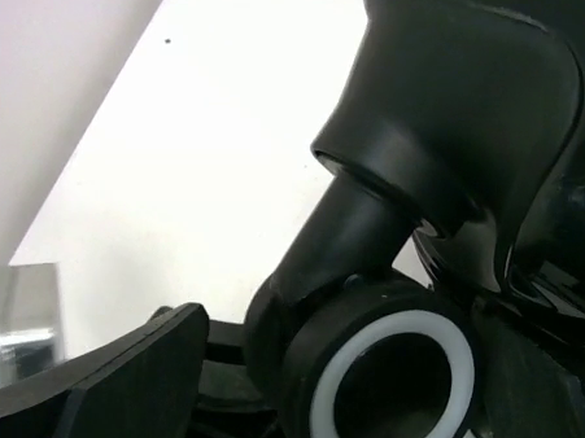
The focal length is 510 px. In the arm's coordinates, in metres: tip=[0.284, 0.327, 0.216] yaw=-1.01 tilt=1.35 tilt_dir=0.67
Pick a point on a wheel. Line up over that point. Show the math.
Wheel: at (393, 385)
Going straight down, the gripper lands at: (336, 305)
Error right in the picture ~ 0.023 m
Error up in the picture ~ -0.027 m
Picture right, in the arm's axes = (cos(yaw), sin(yaw)) = (cos(-1.01), sin(-1.01)) = (0.532, -0.847)
Picture up, in the arm's axes = (-sin(yaw), cos(yaw)) = (0.847, 0.532)
Move = error right * picture right + error up * picture up = 0.023 * (0.532, -0.847) + (-0.027) * (0.847, 0.532) = (-0.011, -0.034) m
Target = tip + move = (0.284, 0.327) + (-0.011, -0.034) = (0.273, 0.293) m
Length of the move = sqrt((-0.011)**2 + (-0.034)**2) = 0.036 m
Lined up already (within 0.02 m)? 0.036 >= 0.02, so no
